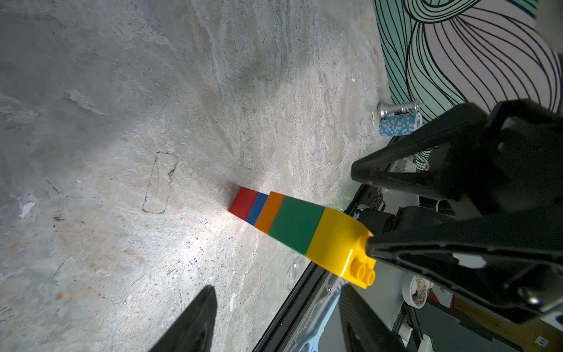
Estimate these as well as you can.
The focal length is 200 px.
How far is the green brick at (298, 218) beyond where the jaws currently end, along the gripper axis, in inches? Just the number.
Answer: 2.0
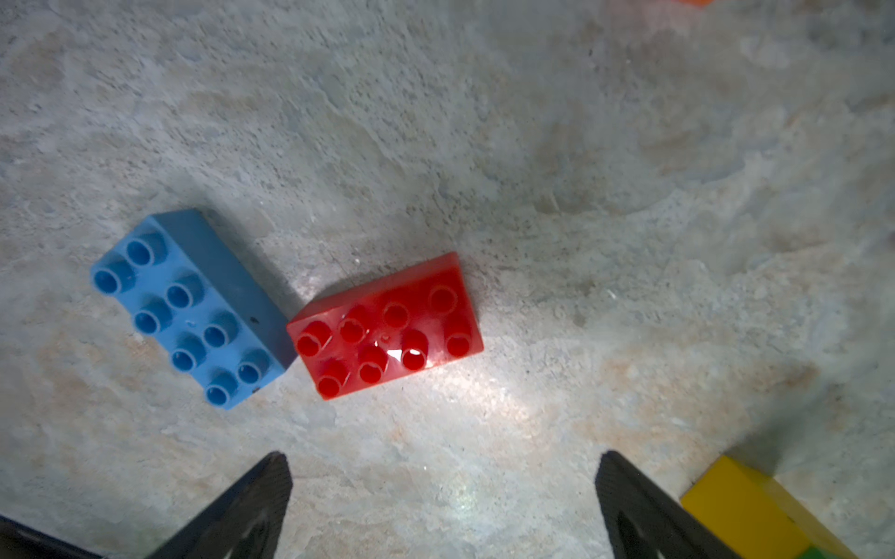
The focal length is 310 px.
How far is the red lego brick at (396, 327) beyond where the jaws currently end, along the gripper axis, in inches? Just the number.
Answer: 1.1
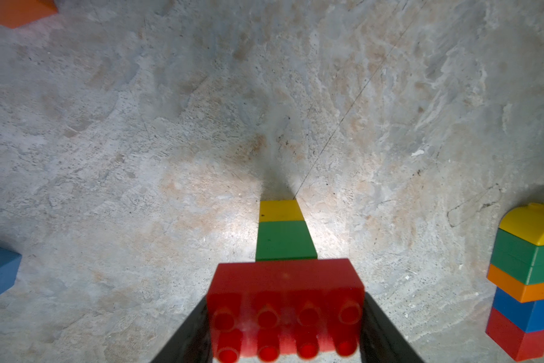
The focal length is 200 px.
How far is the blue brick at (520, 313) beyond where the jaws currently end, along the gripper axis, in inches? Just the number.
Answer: 2.6
